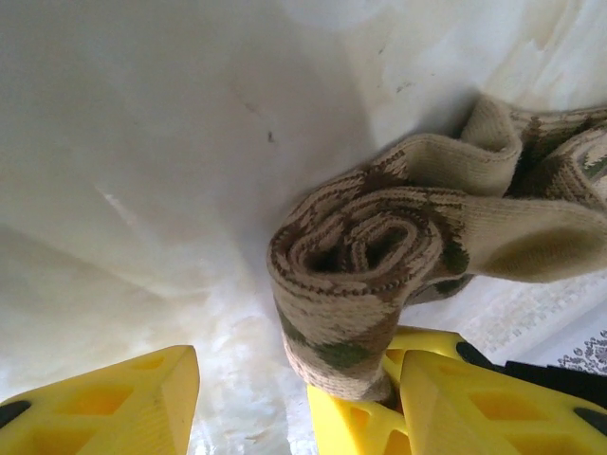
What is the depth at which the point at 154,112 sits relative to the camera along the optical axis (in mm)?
59

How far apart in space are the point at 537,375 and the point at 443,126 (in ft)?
0.364

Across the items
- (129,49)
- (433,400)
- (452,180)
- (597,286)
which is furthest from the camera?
(597,286)

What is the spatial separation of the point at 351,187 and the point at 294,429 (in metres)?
0.225

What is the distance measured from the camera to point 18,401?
0.211 feet

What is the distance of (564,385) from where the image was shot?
0.435 feet

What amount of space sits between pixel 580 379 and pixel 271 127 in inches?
5.54

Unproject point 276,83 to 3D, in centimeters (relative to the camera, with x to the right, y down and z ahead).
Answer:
(-0.4, -2.6, 6.5)

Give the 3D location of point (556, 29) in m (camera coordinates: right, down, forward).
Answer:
(0.063, -0.049, 0.090)

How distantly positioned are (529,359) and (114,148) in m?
0.852

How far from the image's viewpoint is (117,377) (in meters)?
0.073

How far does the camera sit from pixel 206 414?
0.527 ft

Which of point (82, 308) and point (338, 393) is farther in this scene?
point (338, 393)

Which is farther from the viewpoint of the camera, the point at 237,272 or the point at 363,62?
the point at 237,272

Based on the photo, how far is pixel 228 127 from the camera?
0.067 m

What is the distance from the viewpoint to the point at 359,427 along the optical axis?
0.107m

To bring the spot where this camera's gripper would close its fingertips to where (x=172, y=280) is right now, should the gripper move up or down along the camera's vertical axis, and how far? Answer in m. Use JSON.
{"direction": "up", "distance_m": 0.022}

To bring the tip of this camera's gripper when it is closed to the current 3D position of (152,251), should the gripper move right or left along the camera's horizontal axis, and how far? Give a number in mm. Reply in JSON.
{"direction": "left", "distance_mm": 32}

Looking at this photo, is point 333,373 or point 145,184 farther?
point 333,373

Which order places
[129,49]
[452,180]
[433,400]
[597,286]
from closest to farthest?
[129,49] < [433,400] < [452,180] < [597,286]

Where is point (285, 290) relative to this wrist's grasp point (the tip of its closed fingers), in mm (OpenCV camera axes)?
(-3, -21, -14)

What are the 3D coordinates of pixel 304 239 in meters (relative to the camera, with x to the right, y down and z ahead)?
(0.002, 0.002, 0.088)

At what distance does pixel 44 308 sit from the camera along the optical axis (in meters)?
0.077

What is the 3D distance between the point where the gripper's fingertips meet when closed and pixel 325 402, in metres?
0.032

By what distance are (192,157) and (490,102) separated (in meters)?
0.074

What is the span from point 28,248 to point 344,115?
0.065 metres

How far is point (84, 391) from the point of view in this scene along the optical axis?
0.230 ft
